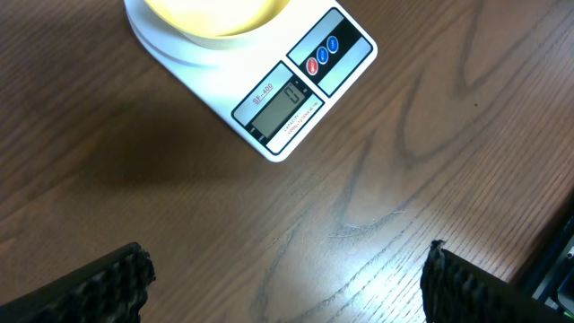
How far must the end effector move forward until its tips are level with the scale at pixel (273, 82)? 7.6 in
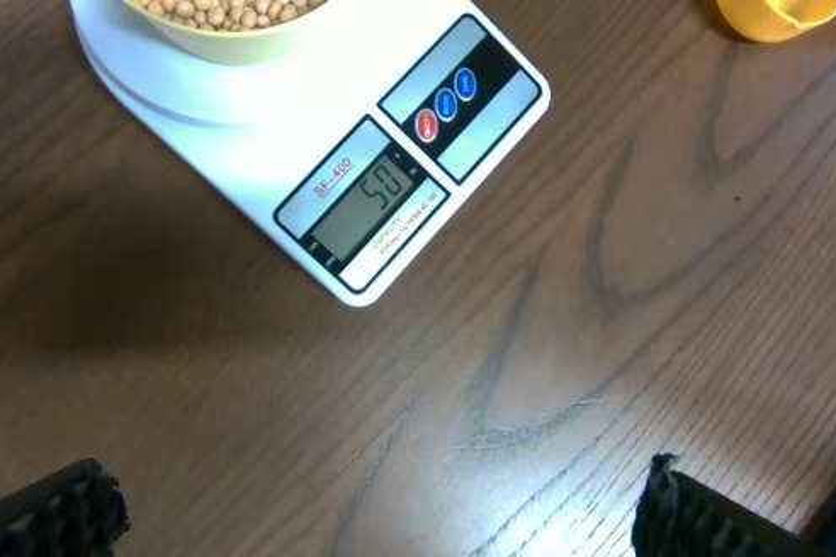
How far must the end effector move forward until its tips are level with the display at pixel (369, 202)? 7.3 in
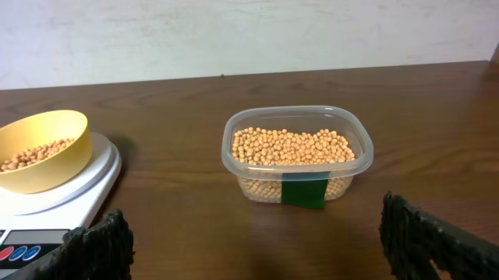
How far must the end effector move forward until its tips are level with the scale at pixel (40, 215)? 5.6 in
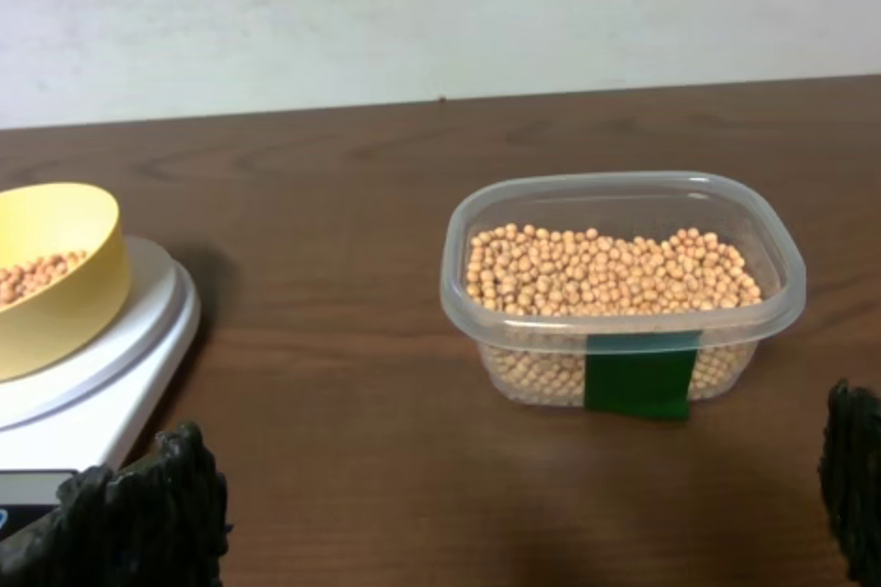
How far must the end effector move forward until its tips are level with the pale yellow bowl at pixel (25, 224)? 9.4 in
